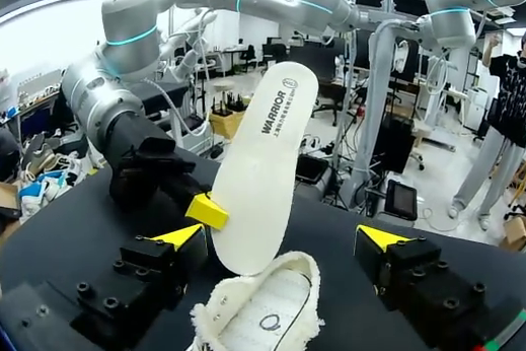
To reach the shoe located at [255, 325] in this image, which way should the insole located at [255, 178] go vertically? down
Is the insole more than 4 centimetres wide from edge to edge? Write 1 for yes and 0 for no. 1
